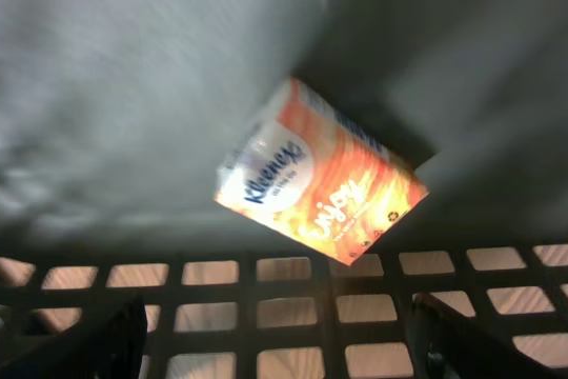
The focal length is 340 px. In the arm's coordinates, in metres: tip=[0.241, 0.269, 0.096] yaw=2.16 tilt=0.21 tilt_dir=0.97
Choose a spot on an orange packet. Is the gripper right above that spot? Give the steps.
Orange packet: at (311, 179)
Going straight down, the gripper lands at: (265, 224)
Error right in the picture ~ 0.016 m
Error up in the picture ~ 0.017 m
Picture right, in the arm's axes = (cos(yaw), sin(yaw)) = (cos(2.16), sin(2.16)) = (-0.556, 0.831)
Picture up, in the arm's axes = (-sin(yaw), cos(yaw)) = (-0.831, -0.556)
Move = error right * picture right + error up * picture up = 0.016 * (-0.556, 0.831) + 0.017 * (-0.831, -0.556) = (-0.023, 0.004) m
Goal = tip + move = (0.241, 0.269) + (-0.023, 0.004) = (0.218, 0.273) m
Distance to move = sqrt((-0.023)**2 + 0.004**2) = 0.023 m
Lined up (within 0.02 m)? 0.023 >= 0.02, so no
